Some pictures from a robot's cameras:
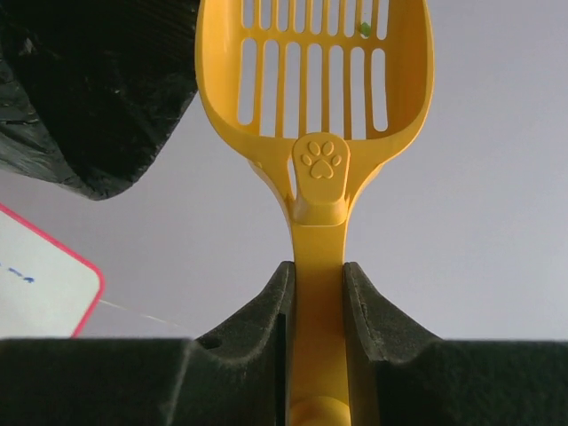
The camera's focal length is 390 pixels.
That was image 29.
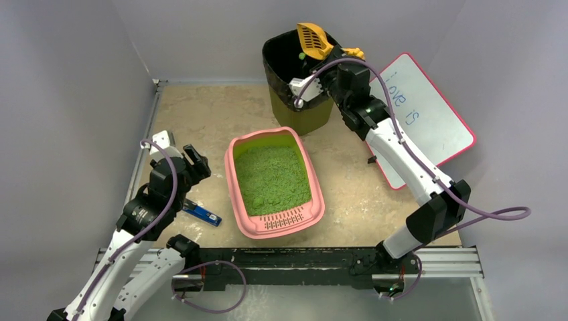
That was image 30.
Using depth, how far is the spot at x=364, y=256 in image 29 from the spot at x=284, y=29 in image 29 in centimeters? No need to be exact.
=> About 43 centimetres.
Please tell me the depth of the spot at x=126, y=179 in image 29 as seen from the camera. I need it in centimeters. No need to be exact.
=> About 25 centimetres.
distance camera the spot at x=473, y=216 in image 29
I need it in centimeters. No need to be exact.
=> About 53 centimetres.
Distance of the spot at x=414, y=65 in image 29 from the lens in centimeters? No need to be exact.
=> About 17 centimetres.
